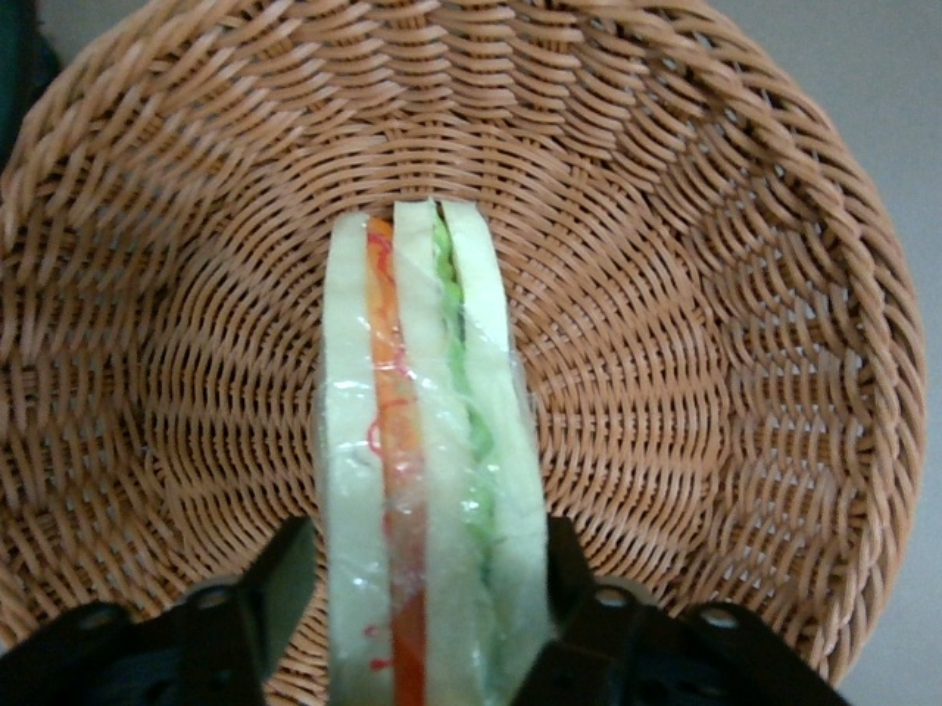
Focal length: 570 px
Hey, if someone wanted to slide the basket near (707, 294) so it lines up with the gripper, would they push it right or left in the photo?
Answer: Left.
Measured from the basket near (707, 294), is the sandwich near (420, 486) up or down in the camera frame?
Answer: Down.
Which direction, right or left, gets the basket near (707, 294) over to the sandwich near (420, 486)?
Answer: Left.
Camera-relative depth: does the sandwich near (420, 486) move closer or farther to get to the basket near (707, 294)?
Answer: Farther.
